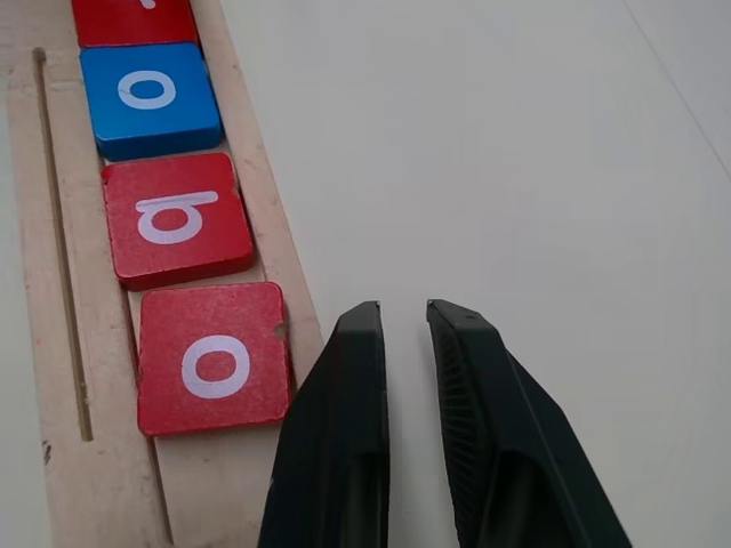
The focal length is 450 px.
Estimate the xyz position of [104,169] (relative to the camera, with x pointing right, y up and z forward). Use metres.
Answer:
(-0.063, 0.026, 0.110)

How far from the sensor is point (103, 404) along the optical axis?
0.10m

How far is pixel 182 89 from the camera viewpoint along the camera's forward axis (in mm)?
122

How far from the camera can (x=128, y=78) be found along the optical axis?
0.390ft

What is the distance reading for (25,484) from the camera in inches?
3.63

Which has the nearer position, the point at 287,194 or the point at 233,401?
the point at 233,401

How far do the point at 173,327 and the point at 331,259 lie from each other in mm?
46

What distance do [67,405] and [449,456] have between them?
8.0cm

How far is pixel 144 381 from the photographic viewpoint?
0.10 meters

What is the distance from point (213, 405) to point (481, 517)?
59 mm

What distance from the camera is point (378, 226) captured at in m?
0.14

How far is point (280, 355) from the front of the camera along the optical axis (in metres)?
0.10

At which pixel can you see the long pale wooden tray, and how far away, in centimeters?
(257, 171), 12.4 centimeters

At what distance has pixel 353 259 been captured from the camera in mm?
129

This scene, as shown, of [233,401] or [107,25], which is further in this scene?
[107,25]

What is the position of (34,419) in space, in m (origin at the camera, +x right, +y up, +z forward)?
(-0.071, -0.032, 0.097)

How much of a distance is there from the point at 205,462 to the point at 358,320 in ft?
0.16

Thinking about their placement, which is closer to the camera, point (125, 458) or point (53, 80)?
point (125, 458)
